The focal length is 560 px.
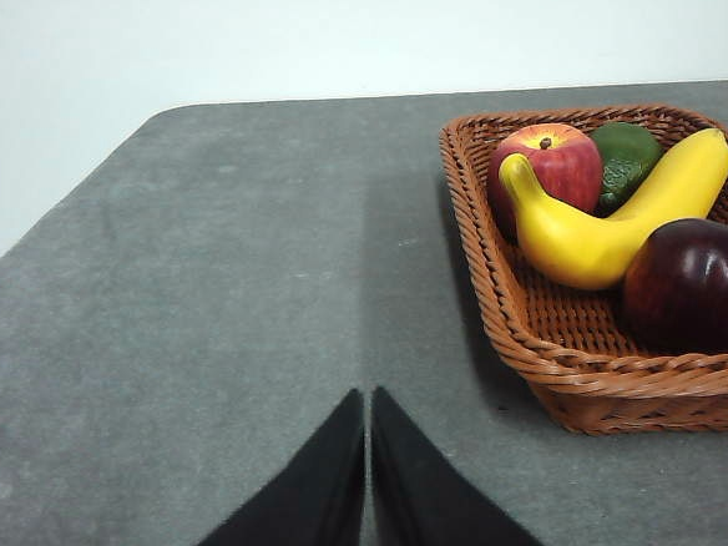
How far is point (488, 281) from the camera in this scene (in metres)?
0.254

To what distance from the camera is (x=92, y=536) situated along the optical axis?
0.225m

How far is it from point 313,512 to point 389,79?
0.668 meters

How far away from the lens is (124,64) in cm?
68.0

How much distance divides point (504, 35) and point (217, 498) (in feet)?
1.991

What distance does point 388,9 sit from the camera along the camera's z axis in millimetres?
645

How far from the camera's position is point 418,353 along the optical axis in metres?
0.304

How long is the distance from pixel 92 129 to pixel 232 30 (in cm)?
22.4

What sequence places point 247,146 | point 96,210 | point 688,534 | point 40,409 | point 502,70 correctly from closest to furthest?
1. point 688,534
2. point 40,409
3. point 96,210
4. point 247,146
5. point 502,70

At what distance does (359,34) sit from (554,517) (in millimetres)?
581

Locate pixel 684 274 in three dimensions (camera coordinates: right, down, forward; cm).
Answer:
(14.3, 0.1, 25.2)

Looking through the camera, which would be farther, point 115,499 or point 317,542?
point 115,499

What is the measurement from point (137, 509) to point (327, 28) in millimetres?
570

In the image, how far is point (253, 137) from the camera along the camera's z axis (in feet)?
1.991

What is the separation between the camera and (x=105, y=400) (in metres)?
0.287

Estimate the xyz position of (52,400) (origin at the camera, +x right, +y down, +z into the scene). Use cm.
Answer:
(-15.7, 6.4, 28.9)

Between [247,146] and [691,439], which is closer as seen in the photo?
[691,439]

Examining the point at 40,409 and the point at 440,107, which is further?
the point at 440,107

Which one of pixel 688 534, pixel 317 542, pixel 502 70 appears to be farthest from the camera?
pixel 502 70

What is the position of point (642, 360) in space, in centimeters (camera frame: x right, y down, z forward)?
(10.1, 3.2, 20.6)

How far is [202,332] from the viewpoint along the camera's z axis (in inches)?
12.94

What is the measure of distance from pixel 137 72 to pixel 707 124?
0.604 m

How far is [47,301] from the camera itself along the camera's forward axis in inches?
14.22
